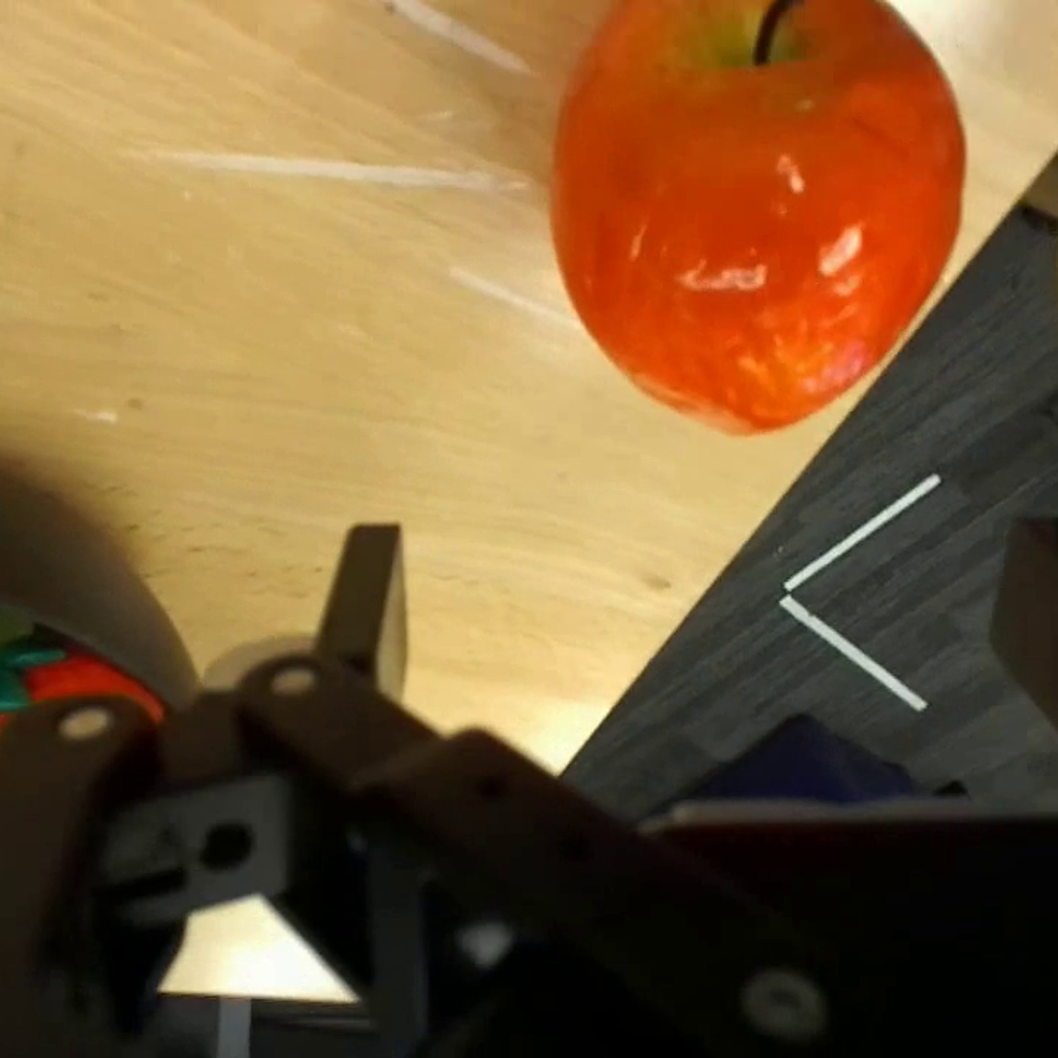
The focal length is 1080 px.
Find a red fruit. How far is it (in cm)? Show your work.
Position in the image: (761, 222)
Edges: (551, 217), (960, 217)
Span in the image = 960 - 551 = 409 px
Actual span ≈ 6.7 cm
Depth = focal length · actual span / span in the image = 1080 · 6.7 / 409 = 17.7 cm
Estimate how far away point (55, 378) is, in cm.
24.3
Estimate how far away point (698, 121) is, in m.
0.166
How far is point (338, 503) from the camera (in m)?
0.275
